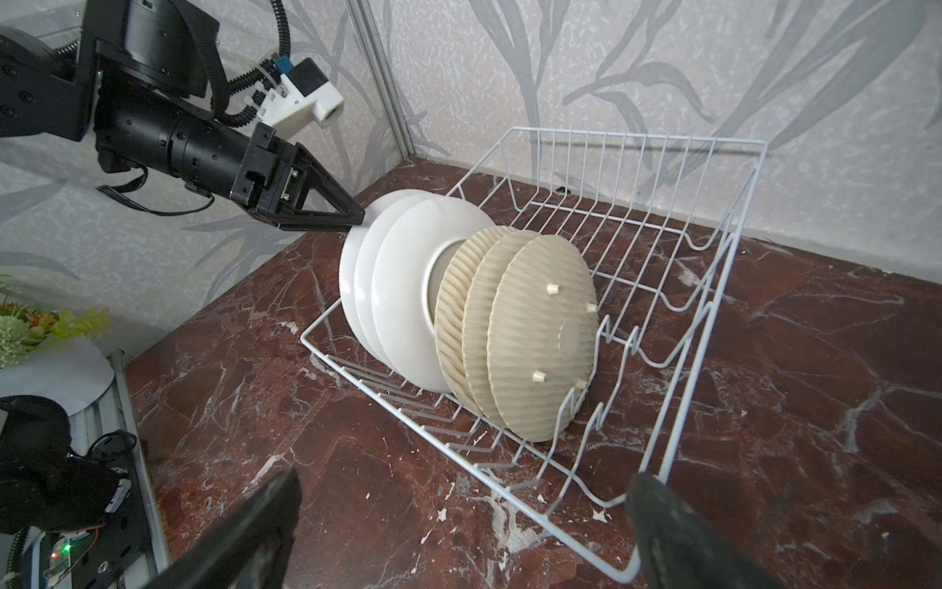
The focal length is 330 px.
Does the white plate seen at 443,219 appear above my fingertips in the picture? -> Yes.
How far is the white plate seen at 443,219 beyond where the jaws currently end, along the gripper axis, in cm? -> 27.6 cm along the approach axis.
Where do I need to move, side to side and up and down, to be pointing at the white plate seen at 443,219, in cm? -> 2.1 cm to the left and 0.2 cm up to line up with the white plate seen at 443,219.
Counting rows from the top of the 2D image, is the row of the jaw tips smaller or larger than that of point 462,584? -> The row number is smaller for the jaw tips.
